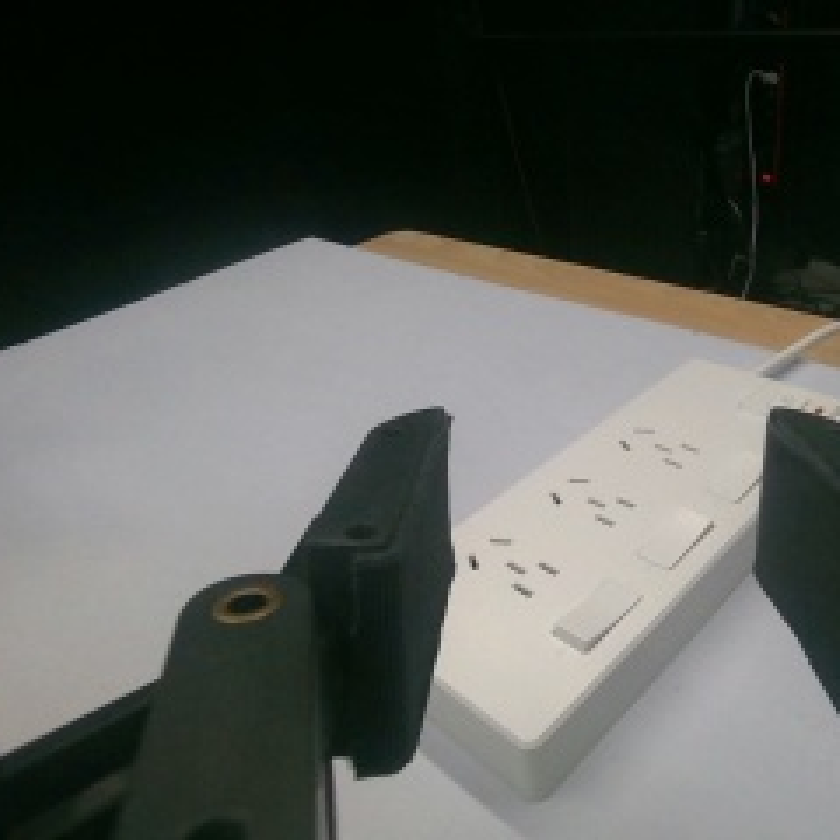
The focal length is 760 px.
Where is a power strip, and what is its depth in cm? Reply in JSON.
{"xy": [603, 554], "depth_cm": 26.4}
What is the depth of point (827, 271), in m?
2.08
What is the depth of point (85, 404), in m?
0.45
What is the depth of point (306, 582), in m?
0.07
